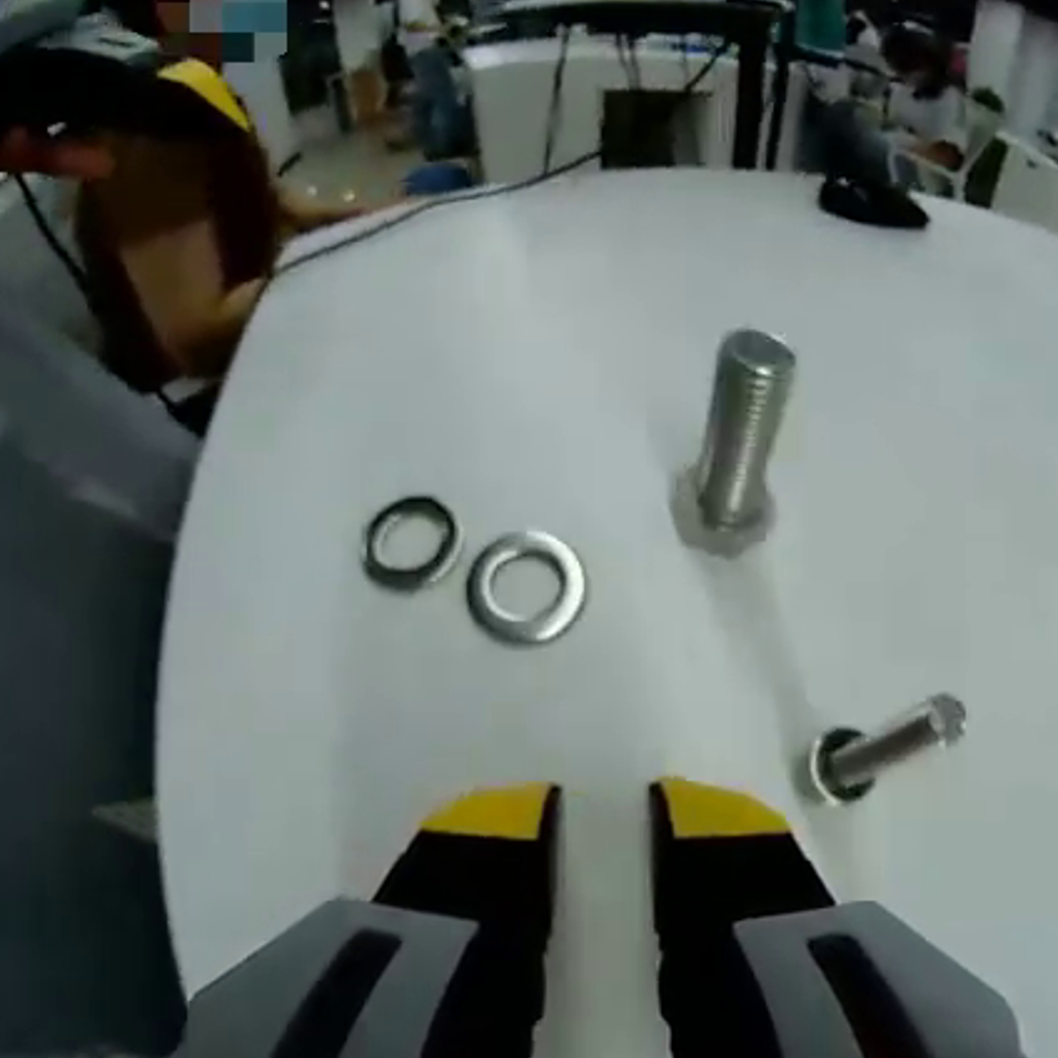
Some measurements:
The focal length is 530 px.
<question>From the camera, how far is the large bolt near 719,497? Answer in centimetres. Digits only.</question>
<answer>15</answer>
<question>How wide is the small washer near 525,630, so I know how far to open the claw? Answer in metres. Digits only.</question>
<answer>0.04</answer>
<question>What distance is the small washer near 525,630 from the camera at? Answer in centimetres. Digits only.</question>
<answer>15</answer>
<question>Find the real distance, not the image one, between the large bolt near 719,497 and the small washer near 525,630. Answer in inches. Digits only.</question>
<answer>3</answer>
